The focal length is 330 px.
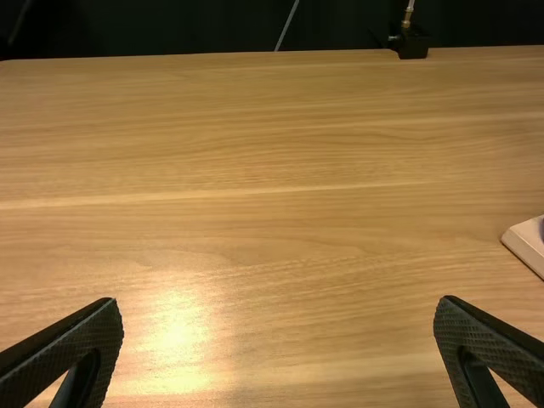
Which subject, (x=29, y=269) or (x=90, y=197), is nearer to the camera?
(x=29, y=269)

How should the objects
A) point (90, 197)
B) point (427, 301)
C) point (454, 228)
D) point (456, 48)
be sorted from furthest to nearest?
point (456, 48)
point (90, 197)
point (454, 228)
point (427, 301)

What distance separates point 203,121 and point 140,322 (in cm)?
25.3

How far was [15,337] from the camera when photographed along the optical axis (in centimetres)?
21.0

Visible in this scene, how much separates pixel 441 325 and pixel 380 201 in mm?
232

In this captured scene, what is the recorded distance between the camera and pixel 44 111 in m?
0.417

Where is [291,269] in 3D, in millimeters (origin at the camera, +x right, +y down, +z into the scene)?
(13, 50, 248)

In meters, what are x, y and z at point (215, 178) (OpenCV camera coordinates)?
(-0.058, -0.024, 0.324)

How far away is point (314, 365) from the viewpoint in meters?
0.198

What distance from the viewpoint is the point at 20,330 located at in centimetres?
21.3

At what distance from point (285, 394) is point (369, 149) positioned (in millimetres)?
259

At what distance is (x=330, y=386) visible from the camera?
189 mm

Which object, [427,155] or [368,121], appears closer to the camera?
[427,155]

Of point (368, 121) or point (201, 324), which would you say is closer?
point (201, 324)

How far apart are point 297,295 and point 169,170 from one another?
0.606 ft

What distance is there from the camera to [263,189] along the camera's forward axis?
0.313 m

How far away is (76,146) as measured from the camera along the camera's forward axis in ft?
1.187

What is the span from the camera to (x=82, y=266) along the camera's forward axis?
24.9 cm

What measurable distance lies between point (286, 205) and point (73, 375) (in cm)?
23.9

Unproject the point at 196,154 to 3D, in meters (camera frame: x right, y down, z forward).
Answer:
(-0.083, -0.051, 0.352)

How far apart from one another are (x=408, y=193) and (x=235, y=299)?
0.613 ft

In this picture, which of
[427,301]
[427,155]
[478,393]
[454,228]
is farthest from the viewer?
[427,155]

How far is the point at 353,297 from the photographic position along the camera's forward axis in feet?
0.759
